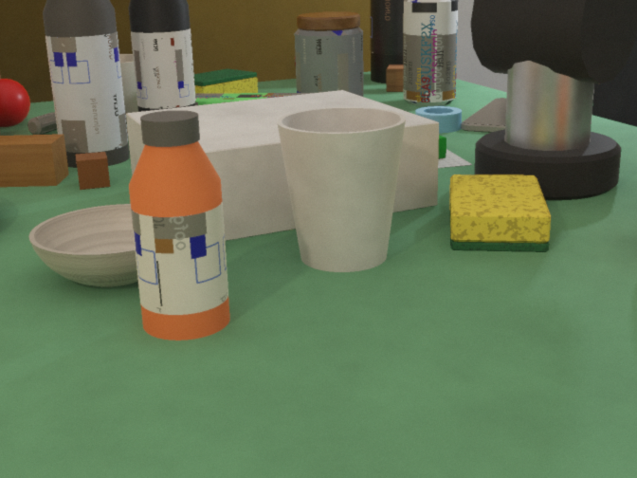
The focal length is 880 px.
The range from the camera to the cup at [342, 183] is 53.3 cm.
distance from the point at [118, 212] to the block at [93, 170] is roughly 17.0 cm
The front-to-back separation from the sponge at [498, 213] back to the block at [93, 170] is 17.7 cm.
